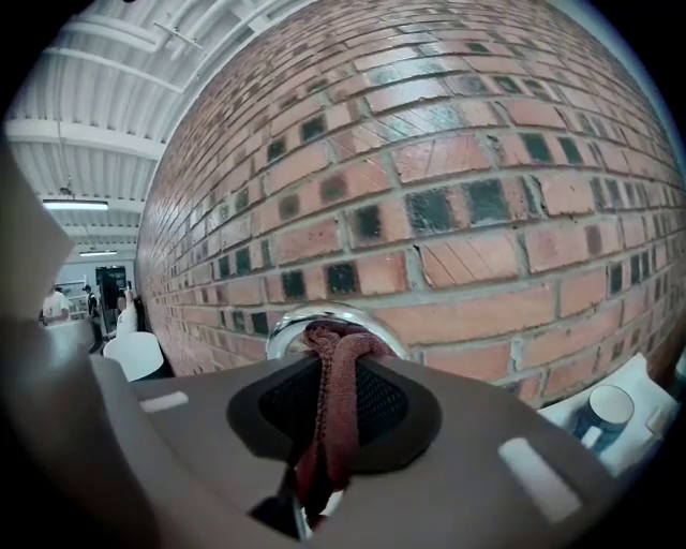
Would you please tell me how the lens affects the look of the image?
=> The wide fisheye lens bends straight lines into curves and leaves the corners dark.
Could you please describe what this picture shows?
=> It is a fisheye view of a gripper with a dark red, fabric-like item in front of a brick wall, with a white surface to the right and people in a room in the background to the left.
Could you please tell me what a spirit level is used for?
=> A spirit level is used to check whether a surface is perfectly horizontal or vertical.
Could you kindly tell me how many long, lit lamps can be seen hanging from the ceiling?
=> Two long, lit lamps can be seen.
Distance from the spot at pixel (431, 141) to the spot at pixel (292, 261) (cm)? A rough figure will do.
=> Roughly 25 centimeters
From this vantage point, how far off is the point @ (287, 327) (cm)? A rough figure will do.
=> Roughly 13 centimeters
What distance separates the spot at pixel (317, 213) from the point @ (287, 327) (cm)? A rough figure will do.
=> Roughly 15 centimeters
